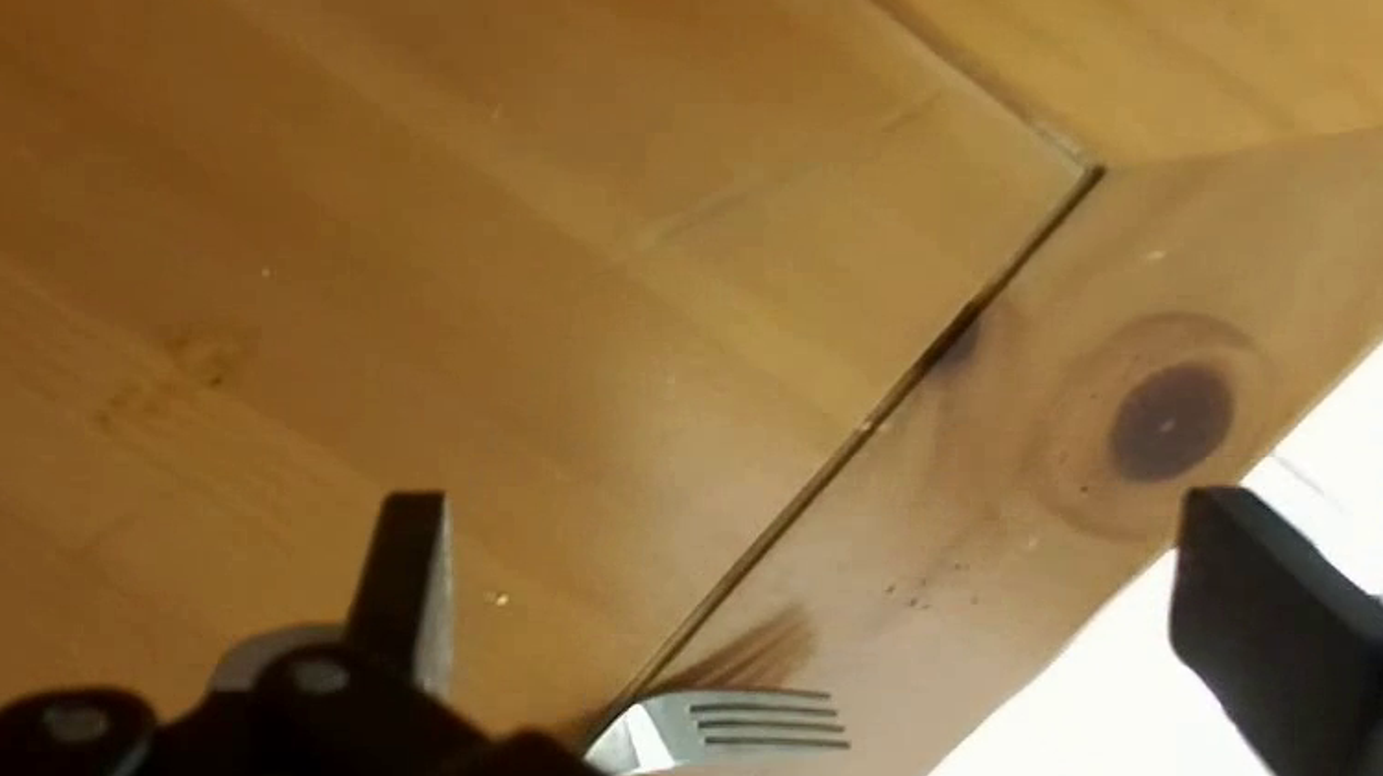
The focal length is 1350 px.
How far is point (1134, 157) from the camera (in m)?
0.284
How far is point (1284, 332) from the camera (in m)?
0.299
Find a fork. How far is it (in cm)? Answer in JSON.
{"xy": [732, 728], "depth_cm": 33.3}
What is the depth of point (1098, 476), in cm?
31.3
